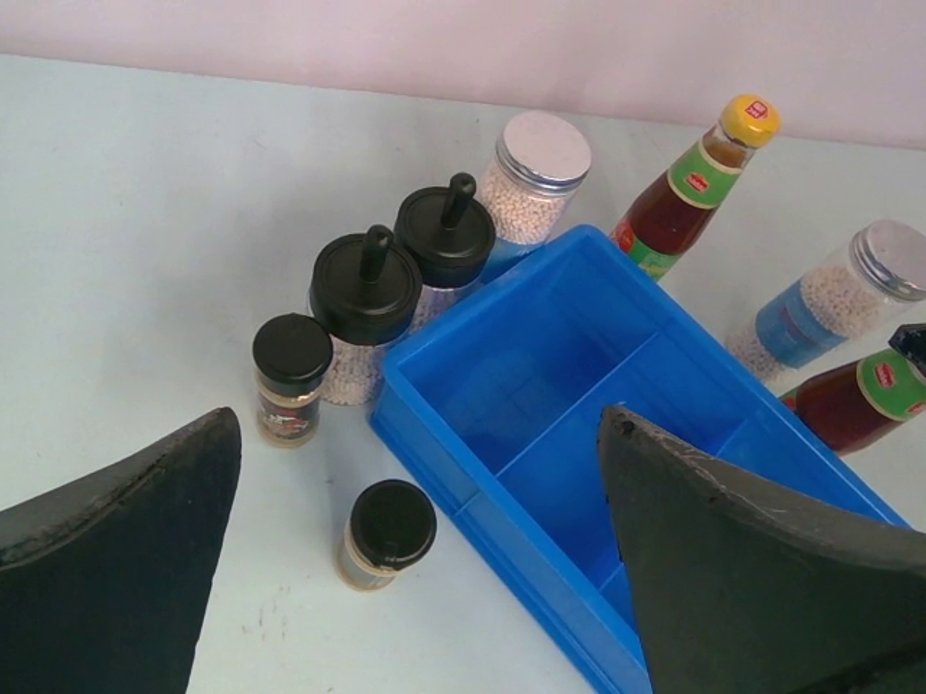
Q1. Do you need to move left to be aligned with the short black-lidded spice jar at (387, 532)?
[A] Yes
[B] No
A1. A

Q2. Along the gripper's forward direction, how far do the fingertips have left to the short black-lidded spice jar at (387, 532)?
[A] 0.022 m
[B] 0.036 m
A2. B

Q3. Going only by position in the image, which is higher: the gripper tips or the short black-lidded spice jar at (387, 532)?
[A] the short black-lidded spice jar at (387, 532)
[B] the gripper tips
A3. B

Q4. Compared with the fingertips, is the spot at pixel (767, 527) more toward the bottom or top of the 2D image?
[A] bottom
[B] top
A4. A

